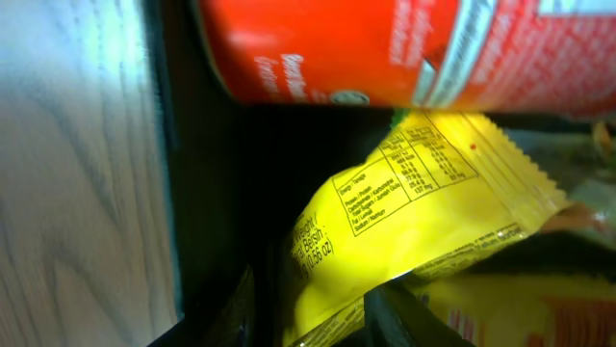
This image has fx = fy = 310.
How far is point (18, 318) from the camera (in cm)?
20.3
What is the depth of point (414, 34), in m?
0.06
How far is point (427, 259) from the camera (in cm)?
7.5
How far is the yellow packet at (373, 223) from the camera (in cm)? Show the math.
True size ≈ 7.1 cm
Edges: (290, 269), (515, 145)
Apparent size = √((515 - 290)² + (269 - 145)²) = 257 px
Depth = focal length × true size / apparent size = 310 × 7.1 / 257 = 8.6 cm
